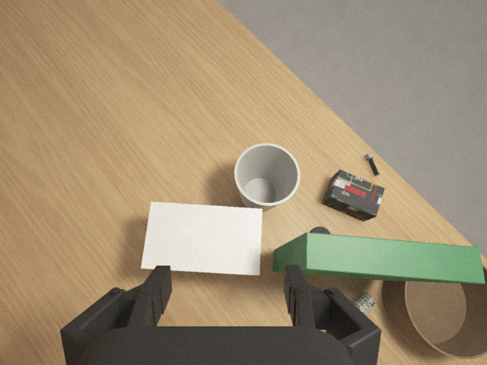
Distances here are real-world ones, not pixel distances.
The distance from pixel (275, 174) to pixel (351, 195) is 11 centimeters.
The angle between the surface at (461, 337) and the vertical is 5°.
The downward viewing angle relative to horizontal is 73°.
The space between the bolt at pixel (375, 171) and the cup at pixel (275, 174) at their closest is 15 centimeters.
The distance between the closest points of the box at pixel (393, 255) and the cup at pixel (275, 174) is 4 centimeters.
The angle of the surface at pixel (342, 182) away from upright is 90°.
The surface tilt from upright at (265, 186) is 90°.
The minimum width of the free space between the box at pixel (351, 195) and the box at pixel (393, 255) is 5 centimeters.
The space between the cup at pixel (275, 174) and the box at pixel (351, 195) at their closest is 6 centimeters.
